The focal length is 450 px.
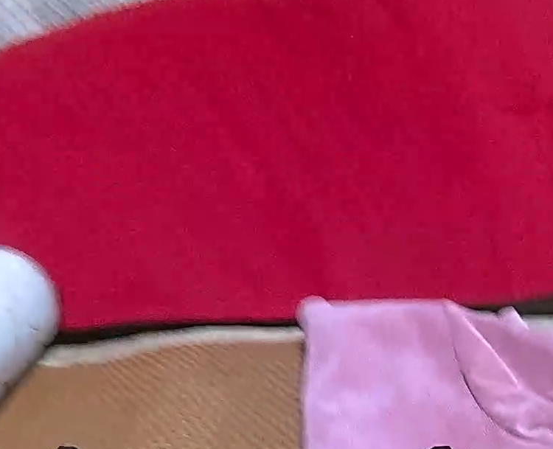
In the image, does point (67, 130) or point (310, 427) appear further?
point (67, 130)

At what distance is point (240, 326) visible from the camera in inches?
21.59

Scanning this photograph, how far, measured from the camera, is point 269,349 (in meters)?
0.483

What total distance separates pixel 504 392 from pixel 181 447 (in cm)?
26.8

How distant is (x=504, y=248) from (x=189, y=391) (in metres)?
0.425

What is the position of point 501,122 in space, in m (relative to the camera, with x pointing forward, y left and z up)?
(0.579, -0.316, 0.159)

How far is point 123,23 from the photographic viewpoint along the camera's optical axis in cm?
68.4

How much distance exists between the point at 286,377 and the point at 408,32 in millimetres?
520

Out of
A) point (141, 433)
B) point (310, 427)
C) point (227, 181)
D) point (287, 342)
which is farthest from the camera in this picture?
point (227, 181)

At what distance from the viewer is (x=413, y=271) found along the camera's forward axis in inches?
21.59

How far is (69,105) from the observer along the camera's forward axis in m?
0.660

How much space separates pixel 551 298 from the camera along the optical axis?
0.512 meters

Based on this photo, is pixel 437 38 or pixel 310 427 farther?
pixel 437 38

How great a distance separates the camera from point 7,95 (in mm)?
687

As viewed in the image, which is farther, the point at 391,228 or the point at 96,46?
the point at 96,46

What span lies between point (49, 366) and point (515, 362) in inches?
20.40

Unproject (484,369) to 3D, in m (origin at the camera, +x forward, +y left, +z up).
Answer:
(0.286, -0.150, -0.096)

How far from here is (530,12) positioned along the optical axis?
24.00 inches

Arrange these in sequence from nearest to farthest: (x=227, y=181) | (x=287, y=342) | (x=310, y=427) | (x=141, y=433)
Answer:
(x=310, y=427) < (x=141, y=433) < (x=287, y=342) < (x=227, y=181)

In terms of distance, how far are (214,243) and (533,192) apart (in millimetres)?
437

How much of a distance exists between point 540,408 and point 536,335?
9.0 centimetres

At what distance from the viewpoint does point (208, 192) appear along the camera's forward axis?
1.961 ft

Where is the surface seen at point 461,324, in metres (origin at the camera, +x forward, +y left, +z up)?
(0.325, -0.145, -0.071)
